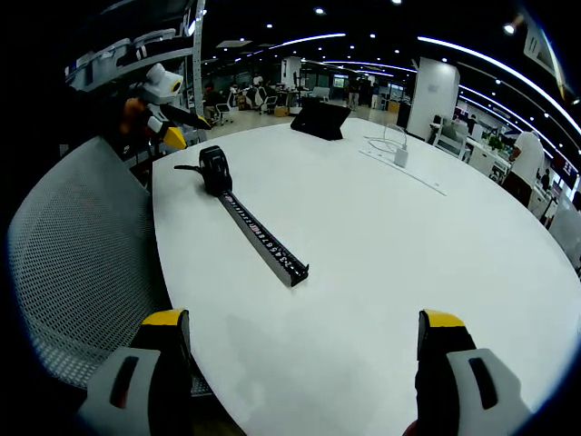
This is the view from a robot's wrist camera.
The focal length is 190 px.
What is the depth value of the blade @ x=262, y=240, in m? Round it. It's 0.25 metres away.
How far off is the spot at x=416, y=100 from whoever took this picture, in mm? I'd estimate 3668 millimetres.
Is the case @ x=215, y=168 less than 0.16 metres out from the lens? no
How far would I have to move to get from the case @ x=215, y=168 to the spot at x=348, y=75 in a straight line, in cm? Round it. Straight line: 709 centimetres.
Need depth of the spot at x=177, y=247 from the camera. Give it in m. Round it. About 0.25 metres.
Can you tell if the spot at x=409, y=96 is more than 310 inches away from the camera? no
